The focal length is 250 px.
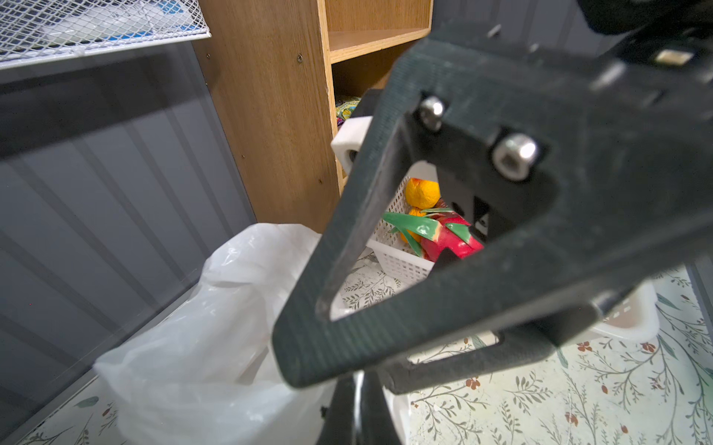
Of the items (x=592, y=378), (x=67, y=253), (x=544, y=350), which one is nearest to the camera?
(x=544, y=350)

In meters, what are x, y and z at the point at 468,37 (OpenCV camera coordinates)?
(0.027, -0.041, 0.059)

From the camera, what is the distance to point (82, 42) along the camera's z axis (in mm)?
221

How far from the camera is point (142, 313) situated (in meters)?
0.434

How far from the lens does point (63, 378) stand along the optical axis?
14.55 inches

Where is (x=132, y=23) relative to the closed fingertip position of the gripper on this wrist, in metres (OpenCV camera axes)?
(-0.220, -0.235, 0.151)

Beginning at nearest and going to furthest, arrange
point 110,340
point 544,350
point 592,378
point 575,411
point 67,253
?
1. point 544,350
2. point 575,411
3. point 592,378
4. point 67,253
5. point 110,340

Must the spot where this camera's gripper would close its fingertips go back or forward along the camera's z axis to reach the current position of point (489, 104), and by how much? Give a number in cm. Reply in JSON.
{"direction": "back", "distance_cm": 4.1}

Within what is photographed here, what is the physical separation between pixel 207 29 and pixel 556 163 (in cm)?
38.2

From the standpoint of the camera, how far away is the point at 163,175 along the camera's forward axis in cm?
40.4

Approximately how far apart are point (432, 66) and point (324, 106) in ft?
0.893

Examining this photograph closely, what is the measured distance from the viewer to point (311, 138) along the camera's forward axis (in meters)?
0.348

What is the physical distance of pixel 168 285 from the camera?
459mm

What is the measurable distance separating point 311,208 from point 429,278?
39.8 cm

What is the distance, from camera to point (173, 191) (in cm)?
42.2

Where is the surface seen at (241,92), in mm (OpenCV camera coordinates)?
(-174, -186, 378)

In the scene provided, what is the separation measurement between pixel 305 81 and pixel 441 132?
294mm

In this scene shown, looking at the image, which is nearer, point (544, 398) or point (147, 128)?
point (544, 398)

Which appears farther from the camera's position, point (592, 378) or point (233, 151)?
point (233, 151)

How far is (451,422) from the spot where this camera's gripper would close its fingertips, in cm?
28.2

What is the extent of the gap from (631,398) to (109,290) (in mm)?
719

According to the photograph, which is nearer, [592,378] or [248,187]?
[592,378]

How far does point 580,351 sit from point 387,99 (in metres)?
0.439

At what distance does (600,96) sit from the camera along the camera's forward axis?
43mm

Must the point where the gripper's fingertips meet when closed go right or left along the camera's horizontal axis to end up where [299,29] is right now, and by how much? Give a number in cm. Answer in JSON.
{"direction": "left", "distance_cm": 6.1}

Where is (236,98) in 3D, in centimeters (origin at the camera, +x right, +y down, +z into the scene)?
(-19.0, -18.4, 39.4)

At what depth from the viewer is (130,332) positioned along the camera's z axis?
427 millimetres
